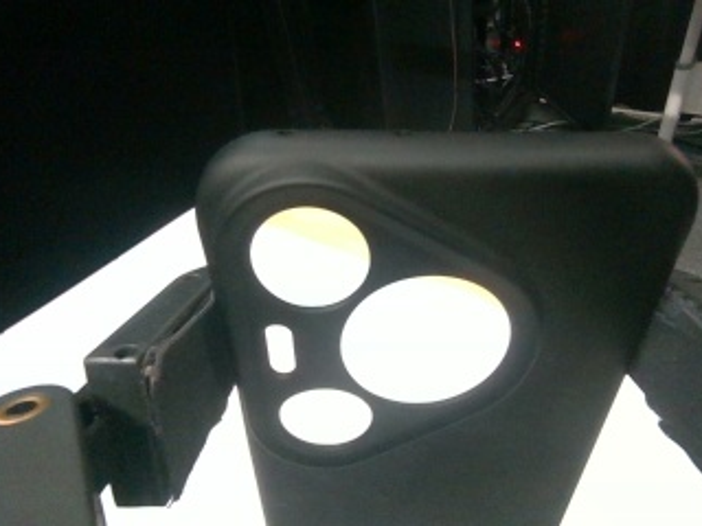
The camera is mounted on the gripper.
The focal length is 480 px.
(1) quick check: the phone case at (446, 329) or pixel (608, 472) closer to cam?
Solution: phone case at (446, 329)
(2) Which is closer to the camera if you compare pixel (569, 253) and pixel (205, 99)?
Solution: pixel (569, 253)
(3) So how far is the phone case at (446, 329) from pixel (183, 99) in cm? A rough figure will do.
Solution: 131
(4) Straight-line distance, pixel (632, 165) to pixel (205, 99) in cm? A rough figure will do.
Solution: 138
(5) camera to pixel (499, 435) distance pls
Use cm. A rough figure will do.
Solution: 9
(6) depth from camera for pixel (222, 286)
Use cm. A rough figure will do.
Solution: 8
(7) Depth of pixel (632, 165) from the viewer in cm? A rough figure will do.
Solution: 7
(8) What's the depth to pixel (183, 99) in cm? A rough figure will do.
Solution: 124
